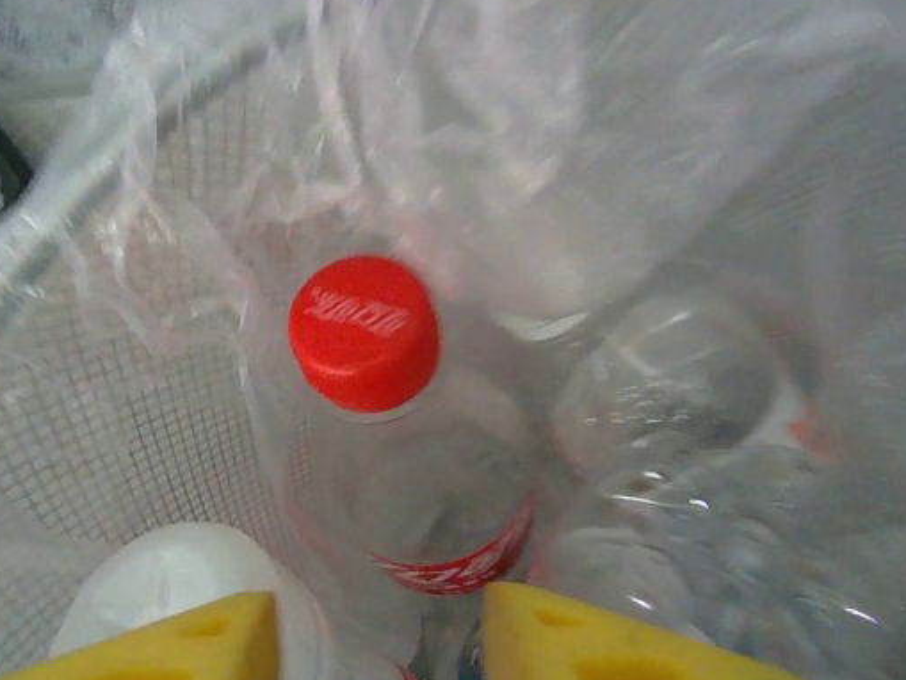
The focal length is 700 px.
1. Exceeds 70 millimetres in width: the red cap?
No
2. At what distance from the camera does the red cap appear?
135 millimetres
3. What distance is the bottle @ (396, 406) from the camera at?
142 millimetres
